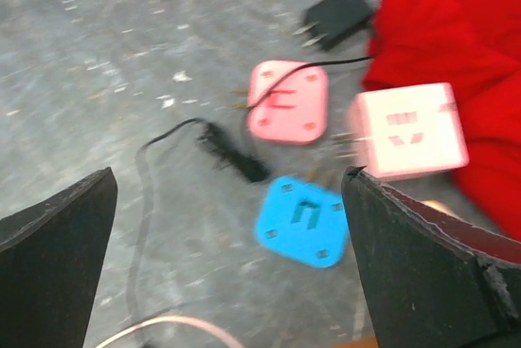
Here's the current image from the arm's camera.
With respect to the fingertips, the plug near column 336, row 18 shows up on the right side of the frame.
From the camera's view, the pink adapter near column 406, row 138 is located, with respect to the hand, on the right.
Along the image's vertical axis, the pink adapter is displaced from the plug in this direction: down.
